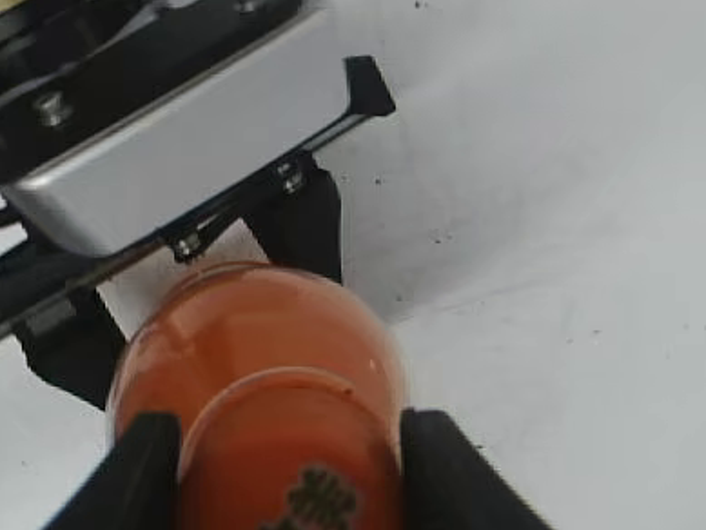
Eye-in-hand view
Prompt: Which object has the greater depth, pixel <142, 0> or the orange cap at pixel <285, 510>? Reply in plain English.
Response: pixel <142, 0>

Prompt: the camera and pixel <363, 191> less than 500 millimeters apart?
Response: Yes.

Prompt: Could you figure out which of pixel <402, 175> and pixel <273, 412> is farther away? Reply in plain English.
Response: I think pixel <402, 175>.

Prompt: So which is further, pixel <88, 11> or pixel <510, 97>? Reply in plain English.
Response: Pixel <510, 97>.

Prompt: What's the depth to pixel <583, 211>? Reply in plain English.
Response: It's roughly 359 millimeters from the lens.

